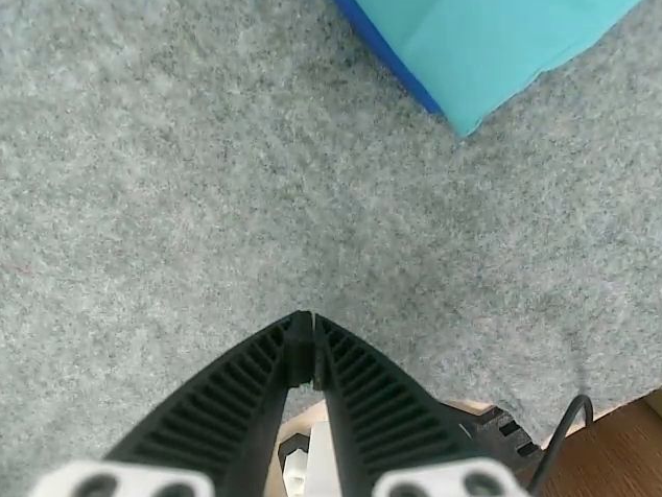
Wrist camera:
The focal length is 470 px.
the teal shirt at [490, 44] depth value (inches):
5.9
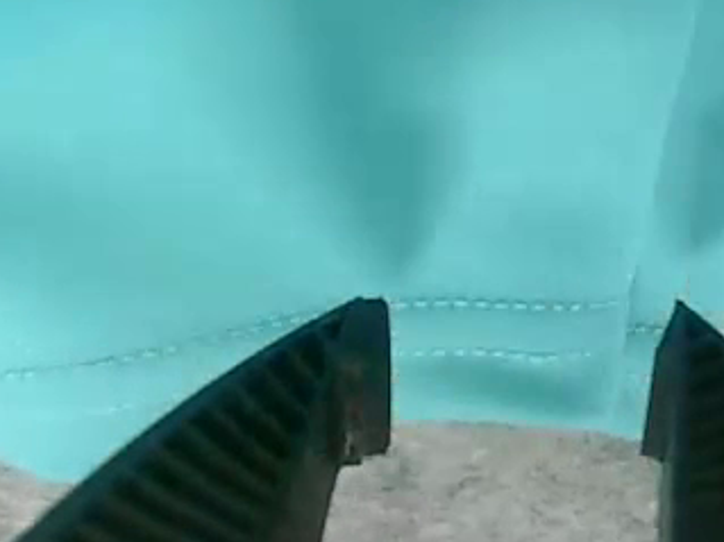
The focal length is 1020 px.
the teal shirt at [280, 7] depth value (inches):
4.5
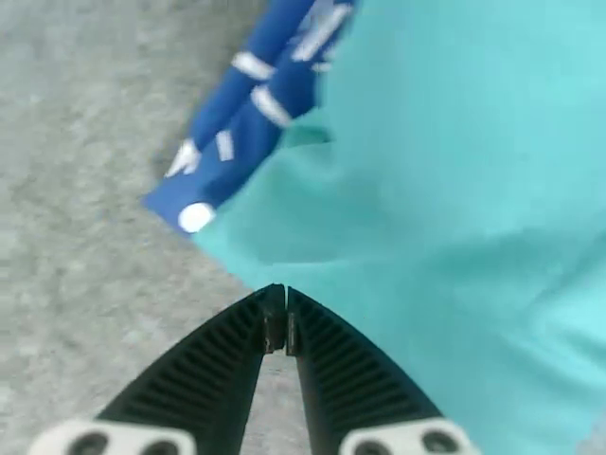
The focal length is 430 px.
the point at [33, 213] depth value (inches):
6.7
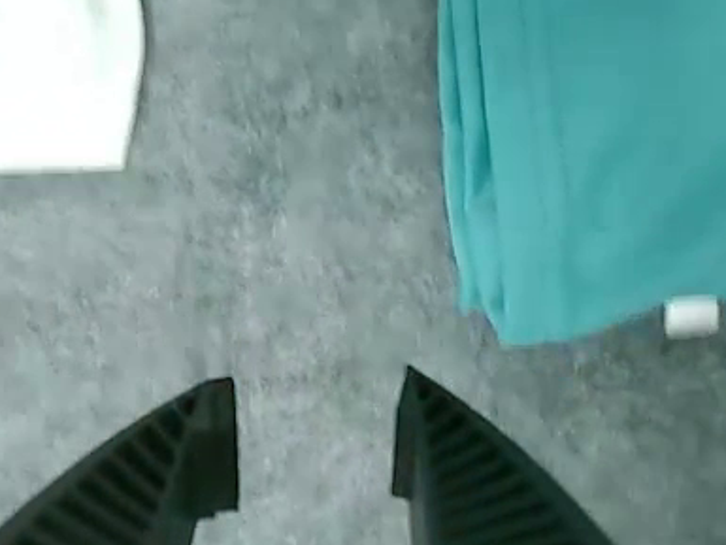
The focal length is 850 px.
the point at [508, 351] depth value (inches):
10.0
